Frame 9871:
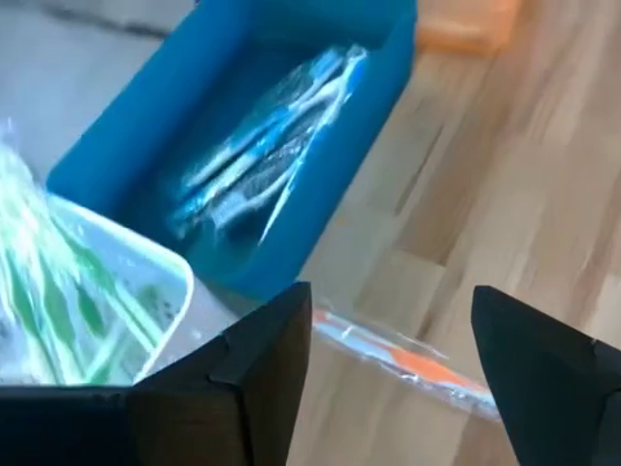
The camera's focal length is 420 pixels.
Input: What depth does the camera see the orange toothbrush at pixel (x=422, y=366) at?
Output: about 24.0 centimeters
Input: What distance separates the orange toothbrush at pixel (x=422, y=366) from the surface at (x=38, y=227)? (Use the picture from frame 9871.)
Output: about 24.0 centimeters
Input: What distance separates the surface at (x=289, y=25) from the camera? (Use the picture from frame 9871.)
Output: about 39.3 centimeters
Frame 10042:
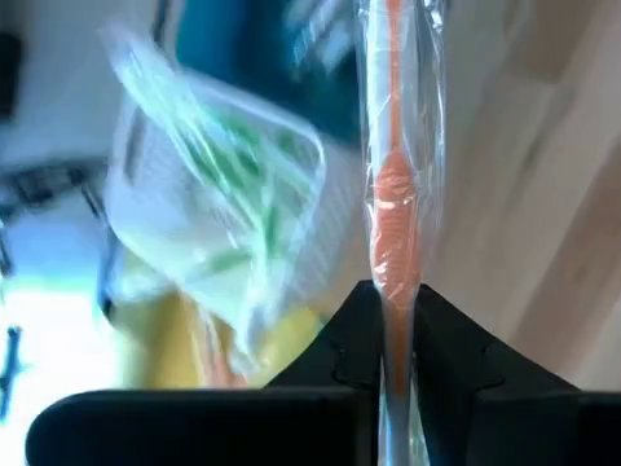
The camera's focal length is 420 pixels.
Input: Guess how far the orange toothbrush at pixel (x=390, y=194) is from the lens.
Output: about 10.6 centimeters
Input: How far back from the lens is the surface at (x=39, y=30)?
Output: about 223.3 centimeters
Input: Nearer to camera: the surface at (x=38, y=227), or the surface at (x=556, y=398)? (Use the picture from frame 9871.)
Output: the surface at (x=556, y=398)
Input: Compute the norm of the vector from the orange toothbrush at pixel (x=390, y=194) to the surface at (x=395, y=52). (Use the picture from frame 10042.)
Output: about 3.9 centimeters
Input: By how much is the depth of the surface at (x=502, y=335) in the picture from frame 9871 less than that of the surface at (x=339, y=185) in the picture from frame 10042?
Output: 19.6 centimeters
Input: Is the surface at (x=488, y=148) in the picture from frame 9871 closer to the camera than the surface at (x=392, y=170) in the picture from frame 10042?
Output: no
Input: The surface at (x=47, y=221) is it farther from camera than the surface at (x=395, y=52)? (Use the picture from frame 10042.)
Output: yes
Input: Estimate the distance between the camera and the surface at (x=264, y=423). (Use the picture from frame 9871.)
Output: about 7.1 centimeters
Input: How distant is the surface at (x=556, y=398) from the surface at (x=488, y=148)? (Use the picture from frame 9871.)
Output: about 26.3 centimeters
